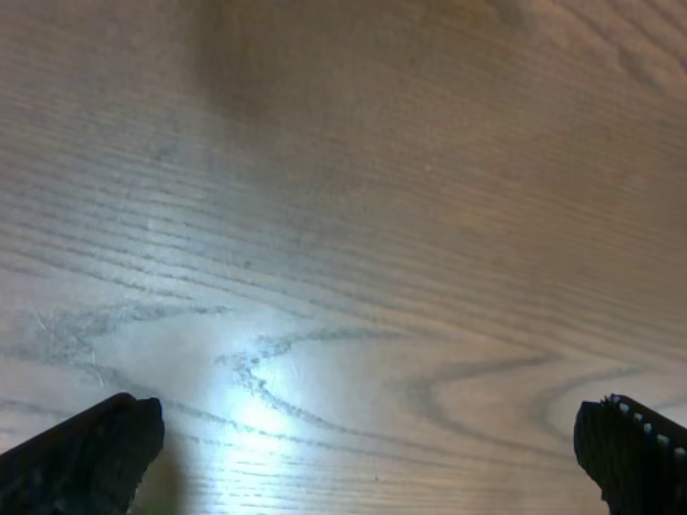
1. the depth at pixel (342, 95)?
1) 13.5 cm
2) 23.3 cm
2) 23.3 cm
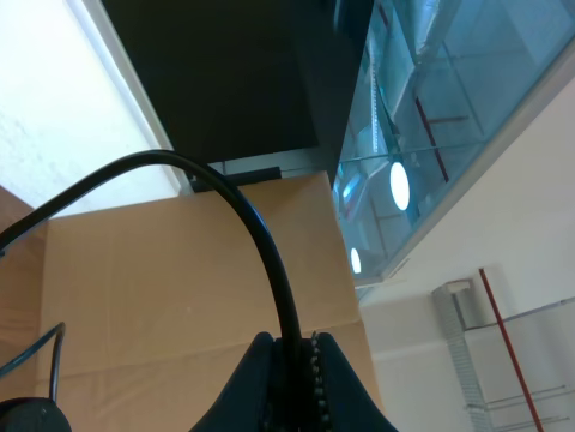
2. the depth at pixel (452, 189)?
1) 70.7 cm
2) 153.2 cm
2) 153.2 cm
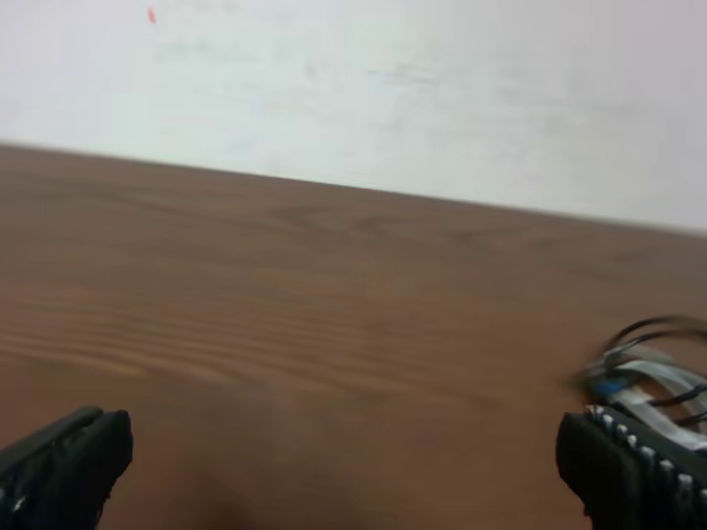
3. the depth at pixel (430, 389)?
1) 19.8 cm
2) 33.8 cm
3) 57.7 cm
2) 33.8 cm
